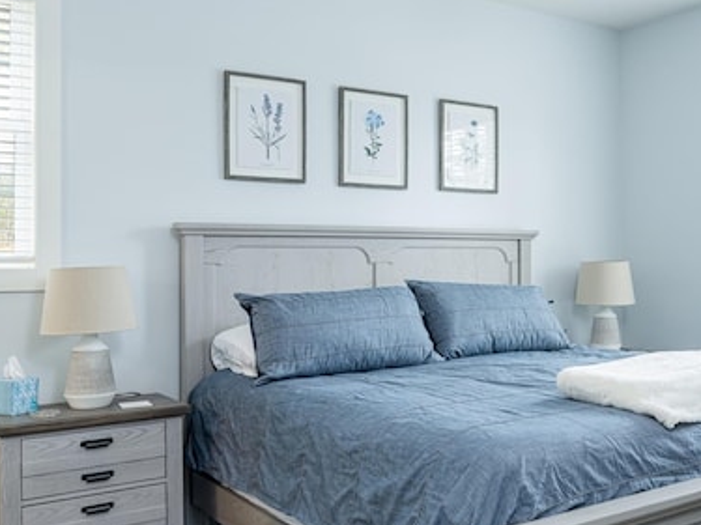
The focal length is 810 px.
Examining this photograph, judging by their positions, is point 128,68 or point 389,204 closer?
point 128,68

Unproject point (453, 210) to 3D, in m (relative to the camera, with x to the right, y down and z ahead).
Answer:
(0.56, -0.28, 4.39)

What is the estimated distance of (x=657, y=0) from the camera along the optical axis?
4.53 m

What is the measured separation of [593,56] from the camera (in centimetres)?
503

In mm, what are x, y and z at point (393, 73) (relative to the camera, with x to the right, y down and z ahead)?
(225, -965, 4190)

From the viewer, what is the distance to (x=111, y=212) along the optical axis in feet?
11.2

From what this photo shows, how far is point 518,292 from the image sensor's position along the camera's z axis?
3.94 m

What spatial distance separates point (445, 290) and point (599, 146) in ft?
6.32

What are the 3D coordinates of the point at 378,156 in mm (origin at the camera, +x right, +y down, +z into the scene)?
(145, -536, 4111)

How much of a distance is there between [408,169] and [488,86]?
30.2 inches

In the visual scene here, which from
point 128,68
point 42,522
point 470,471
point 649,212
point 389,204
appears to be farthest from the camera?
point 649,212

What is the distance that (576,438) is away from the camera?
6.47 feet

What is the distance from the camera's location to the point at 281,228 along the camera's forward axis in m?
3.68

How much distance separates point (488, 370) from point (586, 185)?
2.30m

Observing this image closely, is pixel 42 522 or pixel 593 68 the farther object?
pixel 593 68

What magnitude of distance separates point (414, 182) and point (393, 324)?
44.5 inches

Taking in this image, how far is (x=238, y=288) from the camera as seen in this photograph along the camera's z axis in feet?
11.8

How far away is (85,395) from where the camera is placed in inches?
119

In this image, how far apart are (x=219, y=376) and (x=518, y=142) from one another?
7.74ft

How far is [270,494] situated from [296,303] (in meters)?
0.85

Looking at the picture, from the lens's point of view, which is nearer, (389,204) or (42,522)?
(42,522)

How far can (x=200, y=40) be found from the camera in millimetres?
3635

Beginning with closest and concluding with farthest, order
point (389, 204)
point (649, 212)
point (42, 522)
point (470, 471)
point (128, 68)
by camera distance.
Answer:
point (470, 471) → point (42, 522) → point (128, 68) → point (389, 204) → point (649, 212)
